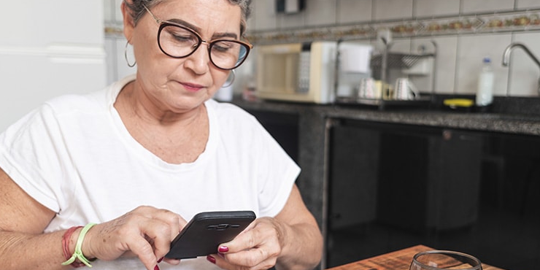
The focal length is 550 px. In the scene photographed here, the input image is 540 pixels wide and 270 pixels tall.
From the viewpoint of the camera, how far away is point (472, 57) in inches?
100

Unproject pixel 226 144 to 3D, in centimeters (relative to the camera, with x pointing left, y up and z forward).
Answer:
(10, -2, 126)

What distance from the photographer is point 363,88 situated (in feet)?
8.43

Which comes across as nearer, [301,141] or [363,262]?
[363,262]

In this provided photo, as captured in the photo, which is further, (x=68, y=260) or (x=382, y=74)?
(x=382, y=74)

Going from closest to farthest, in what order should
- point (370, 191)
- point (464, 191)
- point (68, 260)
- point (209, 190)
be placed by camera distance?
1. point (68, 260)
2. point (209, 190)
3. point (464, 191)
4. point (370, 191)

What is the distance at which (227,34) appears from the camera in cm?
113

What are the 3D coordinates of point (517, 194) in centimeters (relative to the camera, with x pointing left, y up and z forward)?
(-85, -20, 186)

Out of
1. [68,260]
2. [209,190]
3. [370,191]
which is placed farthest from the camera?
[370,191]

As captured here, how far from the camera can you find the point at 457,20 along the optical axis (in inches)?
102

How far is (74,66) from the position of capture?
8.62ft

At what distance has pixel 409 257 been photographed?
1102mm

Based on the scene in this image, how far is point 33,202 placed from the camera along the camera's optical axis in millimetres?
1041

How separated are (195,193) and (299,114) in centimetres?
157

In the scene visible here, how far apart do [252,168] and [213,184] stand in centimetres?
12

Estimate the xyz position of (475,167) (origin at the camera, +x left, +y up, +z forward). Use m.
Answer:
(-0.75, -0.12, 1.99)

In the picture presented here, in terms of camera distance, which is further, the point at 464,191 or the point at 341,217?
the point at 341,217

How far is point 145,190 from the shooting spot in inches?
44.0

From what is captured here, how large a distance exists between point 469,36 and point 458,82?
0.70ft

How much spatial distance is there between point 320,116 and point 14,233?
5.74ft

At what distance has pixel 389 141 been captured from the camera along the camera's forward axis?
2.29 m

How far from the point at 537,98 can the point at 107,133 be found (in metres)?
1.89

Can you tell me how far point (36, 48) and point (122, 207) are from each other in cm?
168
